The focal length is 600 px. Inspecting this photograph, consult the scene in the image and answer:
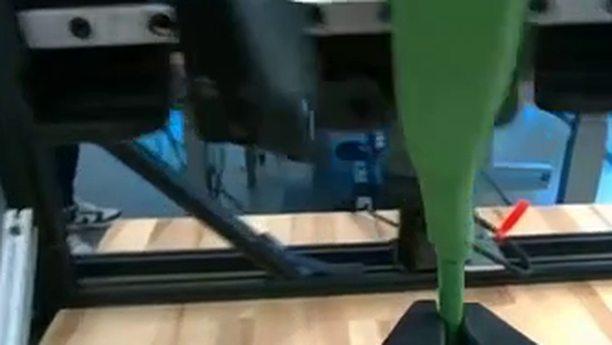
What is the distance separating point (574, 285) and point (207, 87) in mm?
548

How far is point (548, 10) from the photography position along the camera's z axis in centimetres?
15.6

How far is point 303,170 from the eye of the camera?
282.6 cm

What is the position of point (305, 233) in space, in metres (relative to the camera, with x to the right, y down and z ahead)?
(0.001, 0.072, 0.710)

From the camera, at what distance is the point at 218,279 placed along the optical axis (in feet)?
2.006

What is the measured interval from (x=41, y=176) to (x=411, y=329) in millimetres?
528

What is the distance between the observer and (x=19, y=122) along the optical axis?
1.756 feet

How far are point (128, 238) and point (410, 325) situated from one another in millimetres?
662

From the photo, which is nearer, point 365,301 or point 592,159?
point 365,301

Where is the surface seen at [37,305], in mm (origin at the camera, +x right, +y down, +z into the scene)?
(-240, 122, 578)

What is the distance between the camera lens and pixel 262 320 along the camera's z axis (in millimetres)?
572

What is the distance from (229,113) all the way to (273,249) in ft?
1.423

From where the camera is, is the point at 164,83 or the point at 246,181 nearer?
the point at 164,83

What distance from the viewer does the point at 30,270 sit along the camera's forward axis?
55.7cm

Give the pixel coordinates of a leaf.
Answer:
(454, 15)

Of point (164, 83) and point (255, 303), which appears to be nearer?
point (164, 83)

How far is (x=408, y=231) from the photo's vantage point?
1.997 ft

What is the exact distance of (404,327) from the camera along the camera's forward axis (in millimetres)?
90
